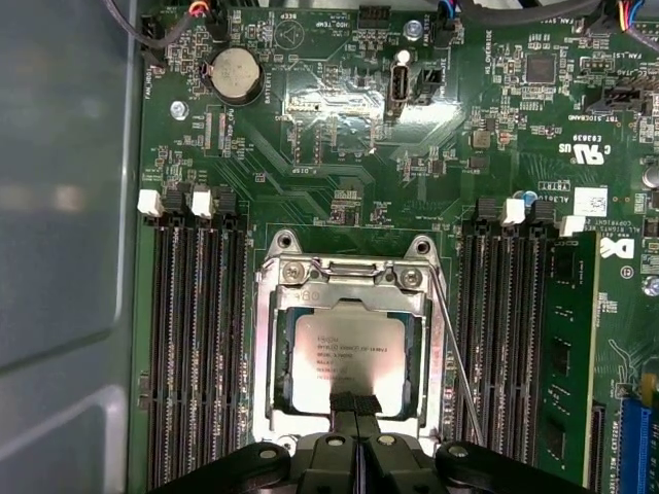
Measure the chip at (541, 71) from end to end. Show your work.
True size ≈ 1.2 cm
Endpoints: (541, 54), (541, 82)
Size in pixels = 82 - 54 = 28 px
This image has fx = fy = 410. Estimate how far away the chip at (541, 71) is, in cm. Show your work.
Distance = focal length × true size / size in pixels = 410 × 1.2 / 28 = 17.6 cm
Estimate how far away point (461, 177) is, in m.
0.164
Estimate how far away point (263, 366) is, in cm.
16.6
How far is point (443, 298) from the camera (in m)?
0.161
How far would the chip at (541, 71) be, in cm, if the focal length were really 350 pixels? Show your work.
Distance = focal length × true size / size in pixels = 350 × 1.2 / 28 = 15.0 cm
